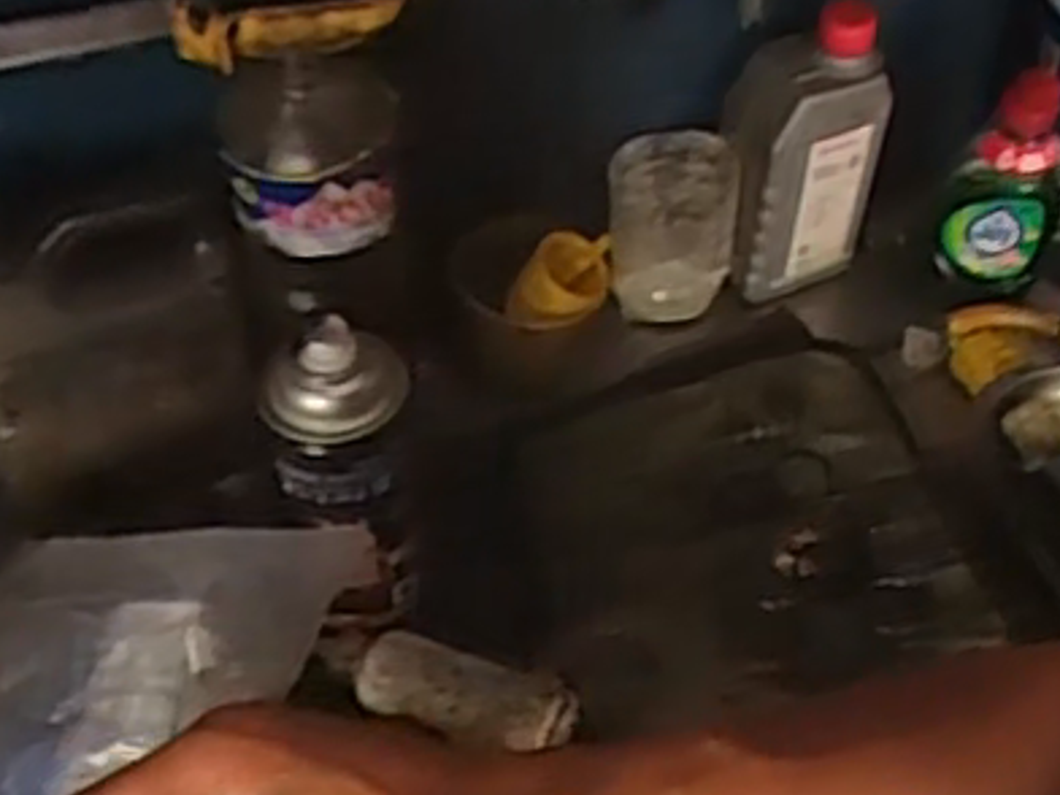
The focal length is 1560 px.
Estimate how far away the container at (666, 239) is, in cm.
87.2
